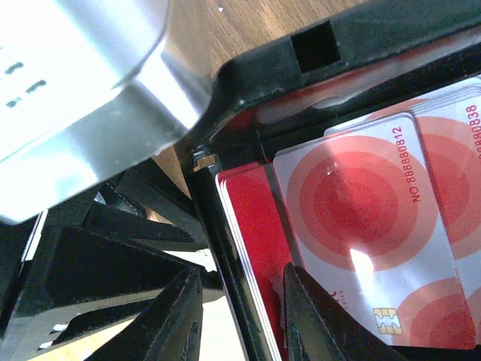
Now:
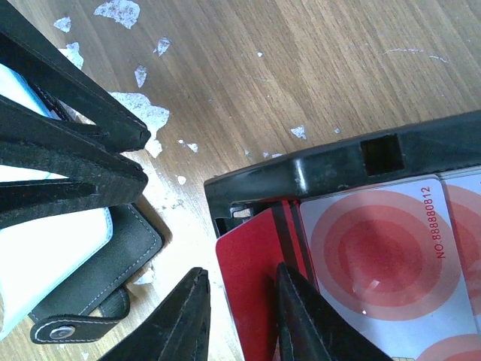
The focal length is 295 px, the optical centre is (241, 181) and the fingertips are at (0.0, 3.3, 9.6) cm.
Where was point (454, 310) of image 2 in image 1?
[432, 255]
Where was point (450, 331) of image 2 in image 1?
[430, 276]
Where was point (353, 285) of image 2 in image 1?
[330, 238]
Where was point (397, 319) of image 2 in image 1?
[376, 269]
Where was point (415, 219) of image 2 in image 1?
[388, 163]
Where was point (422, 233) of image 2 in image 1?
[395, 177]
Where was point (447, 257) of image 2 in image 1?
[423, 200]
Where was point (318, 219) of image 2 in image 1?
[292, 173]
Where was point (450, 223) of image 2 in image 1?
[424, 162]
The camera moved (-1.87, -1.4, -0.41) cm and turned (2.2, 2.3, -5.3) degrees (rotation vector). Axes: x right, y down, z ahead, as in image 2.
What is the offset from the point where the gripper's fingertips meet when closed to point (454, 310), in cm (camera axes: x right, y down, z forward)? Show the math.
In image 1: (432, 255)
Lens distortion: small
Without the rotation = (432, 255) rotated by (-2.2, -2.3, 5.3) degrees = (410, 282)
Shift in x = 410 - 454 = -44 px
Pixels from centre = 410 - 241 = 169 px
Depth = (focal length × move right - pixels from centre × move ahead) / shift = (295 × (-1.87) - 169 × (-0.41)) / (-44) = (-551.65 - (-69.29)) / (-44) = -482.36 / (-44) = 11.0 cm
Right of the camera = (x - centre x) × depth / focal length = (454 - 241) × 11.0 / 295 = 7.9 cm
Down from the camera = (y - centre y) × depth / focal length = (310 - 181) × 11.0 / 295 = 4.8 cm
Offset = (right, down, depth) - fingertips = (7.9, 4.8, 11.0) - (0.0, 3.3, 9.6) = (7.9, 1.5, 1.4) cm
Is that point where the fingertips would close? no
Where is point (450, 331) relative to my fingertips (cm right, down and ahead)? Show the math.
In image 1: (430, 276)
Lens distortion: small
Without the rotation = (430, 276) rotated by (-2.2, -2.3, 5.3) degrees = (406, 303)
Shift in x = 406 - 450 = -44 px
Pixels from centre = 406 - 241 = 165 px
Depth = (focal length × move right - pixels from centre × move ahead) / shift = (295 × (-1.87) - 165 × (-0.41)) / (-44) = (-551.65 - (-67.65)) / (-44) = -484 / (-44) = 11.0 cm
Right of the camera ≈ 7.9 cm
Down from the camera ≈ 5.7 cm
Offset = (right, down, depth) - fingertips = (7.9, 5.7, 11.0) - (0.0, 3.3, 9.6) = (7.9, 2.4, 1.4) cm
Is that point where the fingertips would close? no
